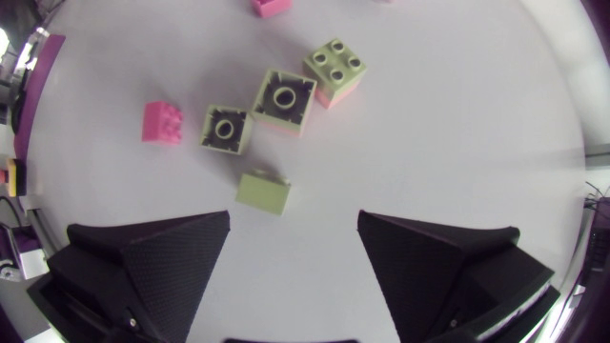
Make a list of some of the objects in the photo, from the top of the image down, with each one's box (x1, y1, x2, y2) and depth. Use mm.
1. green toy block: [303, 39, 367, 103], 126 mm
2. green toy block: [252, 70, 317, 136], 130 mm
3. pink toy block: [315, 81, 359, 110], 155 mm
4. pink toy block: [142, 101, 183, 145], 140 mm
5. green toy block: [201, 105, 254, 155], 149 mm
6. green toy block: [236, 170, 291, 215], 133 mm

